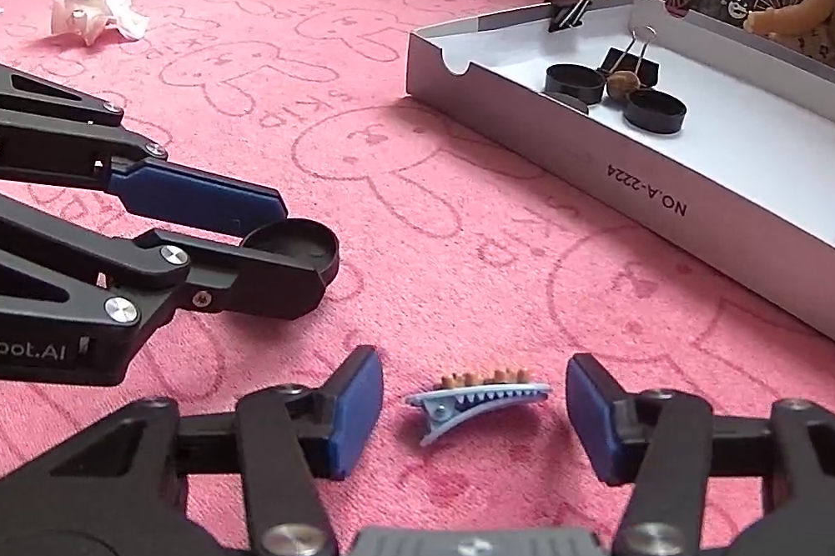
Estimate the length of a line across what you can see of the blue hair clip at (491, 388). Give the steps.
Physical span ~ 3.1 cm
Opposite edges: (422, 416), (529, 374)
Apparent span = sqrt((529 - 422)**2 + (416 - 374)**2) = 115 px
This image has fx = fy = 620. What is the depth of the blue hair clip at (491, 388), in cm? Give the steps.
Distance from the camera = focal length * physical span / apparent span = 620 * 3.1 / 115 = 16.7 cm
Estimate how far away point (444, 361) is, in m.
0.182
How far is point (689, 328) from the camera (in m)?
0.203
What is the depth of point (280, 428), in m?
0.082
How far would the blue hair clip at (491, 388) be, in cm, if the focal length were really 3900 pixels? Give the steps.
Distance from the camera = focal length * physical span / apparent span = 3900 * 3.1 / 115 = 105.1 cm
